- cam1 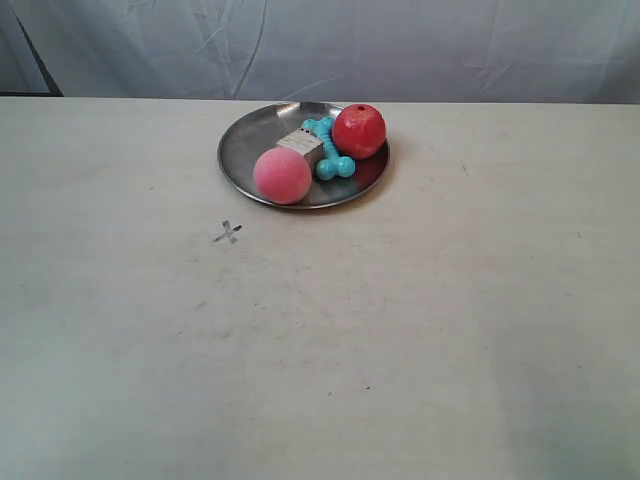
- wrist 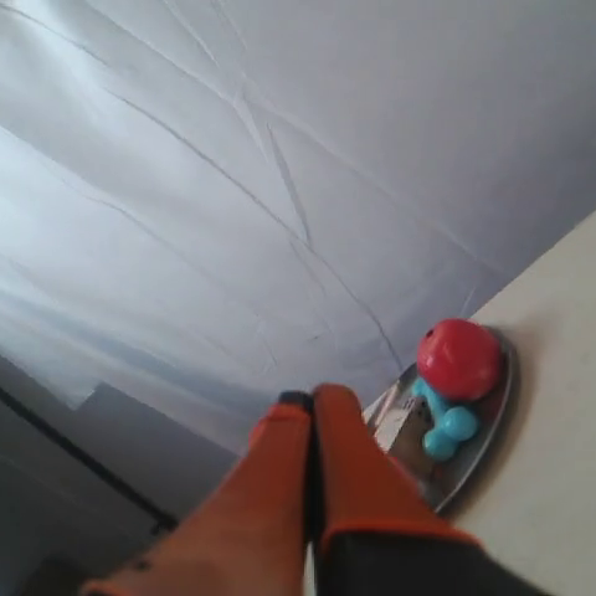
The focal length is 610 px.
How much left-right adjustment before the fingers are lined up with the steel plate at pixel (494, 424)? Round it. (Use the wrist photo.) 16 cm to the right.
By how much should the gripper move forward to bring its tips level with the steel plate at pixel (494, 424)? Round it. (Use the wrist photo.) 34 cm.
